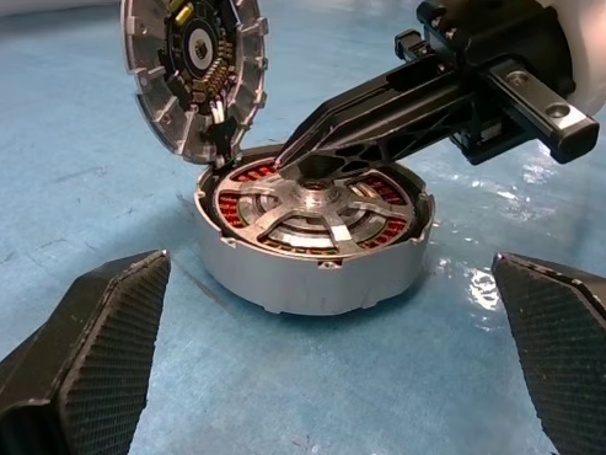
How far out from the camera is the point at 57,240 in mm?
201

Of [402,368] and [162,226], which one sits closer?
[402,368]

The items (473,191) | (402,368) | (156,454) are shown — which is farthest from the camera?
(473,191)

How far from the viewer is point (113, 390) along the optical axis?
7.4 cm

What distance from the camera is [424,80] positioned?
0.605ft

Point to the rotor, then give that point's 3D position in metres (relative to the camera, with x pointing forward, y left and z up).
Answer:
(311, 205), at (0.184, -0.003, 0.008)

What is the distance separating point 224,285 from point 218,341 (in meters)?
0.020

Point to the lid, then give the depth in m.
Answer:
(196, 41), 0.185 m

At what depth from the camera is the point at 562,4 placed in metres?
0.154

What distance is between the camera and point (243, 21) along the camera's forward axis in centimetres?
20.8

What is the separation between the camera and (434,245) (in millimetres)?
222

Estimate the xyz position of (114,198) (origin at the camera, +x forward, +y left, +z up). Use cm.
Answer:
(23.0, 9.0, 1.4)

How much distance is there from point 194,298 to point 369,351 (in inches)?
2.60

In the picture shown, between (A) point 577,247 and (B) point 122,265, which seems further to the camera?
(A) point 577,247

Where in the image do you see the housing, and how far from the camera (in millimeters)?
[311,262], 152 millimeters

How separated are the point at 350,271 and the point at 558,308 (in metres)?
0.078

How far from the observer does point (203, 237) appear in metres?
0.171

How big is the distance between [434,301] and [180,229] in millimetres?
112

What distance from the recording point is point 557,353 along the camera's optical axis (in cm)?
8.3

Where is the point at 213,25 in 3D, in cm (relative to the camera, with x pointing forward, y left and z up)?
(19.4, 3.6, 8.2)
